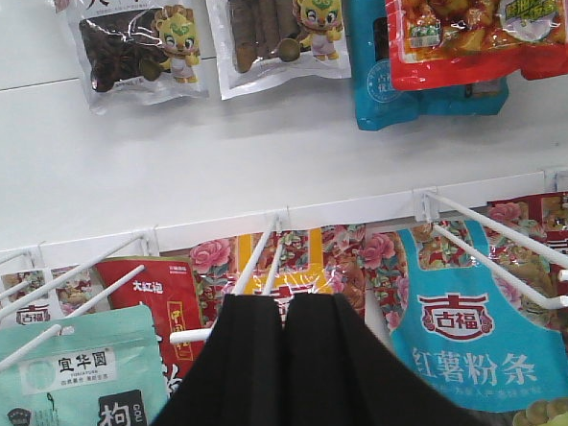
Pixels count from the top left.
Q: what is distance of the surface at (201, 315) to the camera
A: roughly 494 millimetres
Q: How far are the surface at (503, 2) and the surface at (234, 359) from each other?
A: roughly 341 millimetres
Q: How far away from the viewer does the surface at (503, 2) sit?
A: roughly 333 millimetres
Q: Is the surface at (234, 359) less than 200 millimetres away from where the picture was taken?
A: yes
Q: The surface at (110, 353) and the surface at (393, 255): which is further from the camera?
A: the surface at (393, 255)
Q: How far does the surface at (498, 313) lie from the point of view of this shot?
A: roughly 458 millimetres
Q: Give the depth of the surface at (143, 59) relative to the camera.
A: roughly 478 millimetres
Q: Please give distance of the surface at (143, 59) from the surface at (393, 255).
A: roughly 341 millimetres
